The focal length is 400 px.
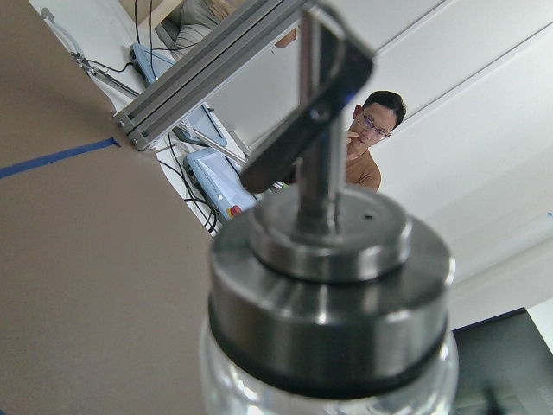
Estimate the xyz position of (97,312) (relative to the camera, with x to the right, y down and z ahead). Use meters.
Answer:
(-0.179, 0.105, 0.395)

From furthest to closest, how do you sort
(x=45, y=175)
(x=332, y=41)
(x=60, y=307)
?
(x=45, y=175), (x=60, y=307), (x=332, y=41)

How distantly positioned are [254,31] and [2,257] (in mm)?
384

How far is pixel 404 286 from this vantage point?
0.528ft

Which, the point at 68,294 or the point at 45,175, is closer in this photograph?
the point at 68,294

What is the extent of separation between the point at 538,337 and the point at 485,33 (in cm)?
193.0

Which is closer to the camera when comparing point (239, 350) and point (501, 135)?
point (239, 350)

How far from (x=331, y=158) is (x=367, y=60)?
3.9cm

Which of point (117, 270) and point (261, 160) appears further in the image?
point (117, 270)

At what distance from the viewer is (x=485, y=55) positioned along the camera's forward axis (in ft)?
7.066

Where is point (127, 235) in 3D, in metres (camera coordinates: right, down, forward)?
(-0.184, 0.036, 0.491)

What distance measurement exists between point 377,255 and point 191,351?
0.379 meters

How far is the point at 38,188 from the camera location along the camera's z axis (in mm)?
417

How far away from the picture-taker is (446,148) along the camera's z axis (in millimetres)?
2353

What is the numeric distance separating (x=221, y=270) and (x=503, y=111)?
2492 millimetres

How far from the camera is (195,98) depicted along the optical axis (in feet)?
1.841

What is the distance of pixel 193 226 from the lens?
624 mm

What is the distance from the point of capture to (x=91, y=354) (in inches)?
14.41

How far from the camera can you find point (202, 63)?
542 millimetres

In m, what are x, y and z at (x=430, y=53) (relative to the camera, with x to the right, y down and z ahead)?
(0.842, -0.841, 2.195)

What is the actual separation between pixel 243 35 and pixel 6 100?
290mm

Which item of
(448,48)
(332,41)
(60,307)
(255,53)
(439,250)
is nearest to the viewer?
(332,41)

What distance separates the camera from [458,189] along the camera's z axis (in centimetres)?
241.8
